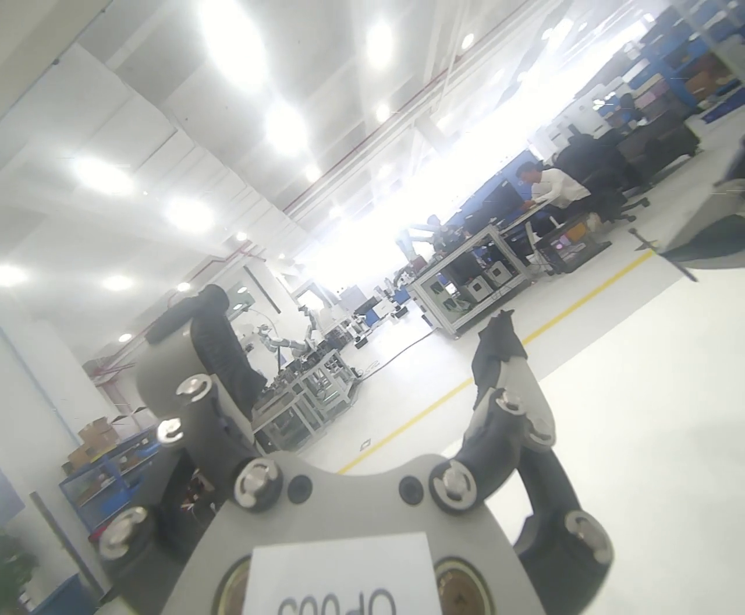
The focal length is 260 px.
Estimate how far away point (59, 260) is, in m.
3.607
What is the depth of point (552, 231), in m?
2.824
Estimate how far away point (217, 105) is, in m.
3.427
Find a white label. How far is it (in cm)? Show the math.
Pixel: (381, 575)
Endpoints: (249, 573), (433, 573)
Size in pixels = 433 - 249 = 184 px
Actual size ≈ 3.6 cm
Depth = focal length * actual size / size in pixels = 260 * 3.6 / 184 = 5.1 cm
